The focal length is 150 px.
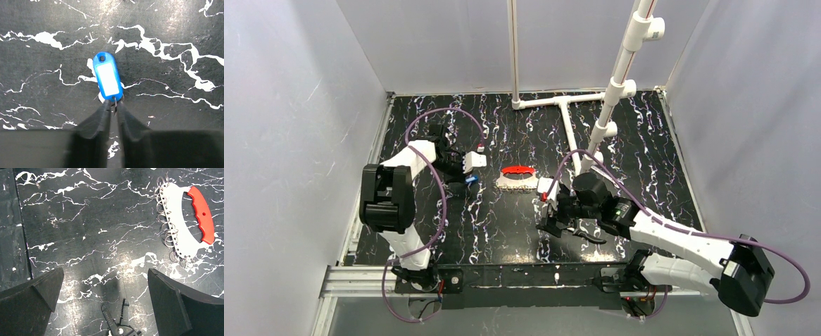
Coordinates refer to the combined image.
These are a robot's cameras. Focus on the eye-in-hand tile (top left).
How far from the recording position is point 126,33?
14.1 cm

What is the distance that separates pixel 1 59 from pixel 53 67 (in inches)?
2.15

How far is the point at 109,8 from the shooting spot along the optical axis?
0.441ft

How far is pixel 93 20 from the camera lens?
0.456 feet

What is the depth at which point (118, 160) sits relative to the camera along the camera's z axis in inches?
7.52

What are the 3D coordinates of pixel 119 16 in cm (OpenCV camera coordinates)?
(0.7, -6.1, 13.6)

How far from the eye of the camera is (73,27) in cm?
14.2

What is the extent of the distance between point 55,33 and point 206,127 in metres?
0.189

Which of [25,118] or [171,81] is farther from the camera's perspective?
[25,118]

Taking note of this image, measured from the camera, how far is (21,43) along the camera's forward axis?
0.495 ft

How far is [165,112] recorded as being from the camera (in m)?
0.164

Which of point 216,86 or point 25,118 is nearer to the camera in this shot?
point 216,86

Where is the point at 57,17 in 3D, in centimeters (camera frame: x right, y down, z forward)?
(-5.0, -6.1, 14.0)

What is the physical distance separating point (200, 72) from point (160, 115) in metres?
0.061

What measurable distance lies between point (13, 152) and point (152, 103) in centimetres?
14.6

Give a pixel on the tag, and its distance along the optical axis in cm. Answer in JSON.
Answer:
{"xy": [107, 77], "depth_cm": 14.1}

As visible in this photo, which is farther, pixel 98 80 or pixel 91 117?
pixel 98 80

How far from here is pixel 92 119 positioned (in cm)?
9.5
